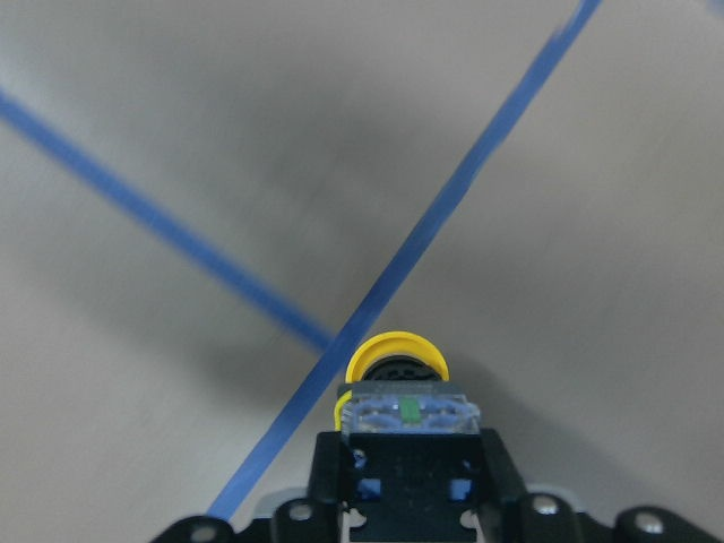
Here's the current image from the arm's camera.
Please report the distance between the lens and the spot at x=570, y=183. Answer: 24.1 centimetres.
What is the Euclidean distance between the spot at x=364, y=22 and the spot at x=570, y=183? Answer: 12.0 centimetres.
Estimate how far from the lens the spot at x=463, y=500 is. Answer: 14.0 centimetres.
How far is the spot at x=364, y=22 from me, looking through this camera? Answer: 24.2 centimetres.
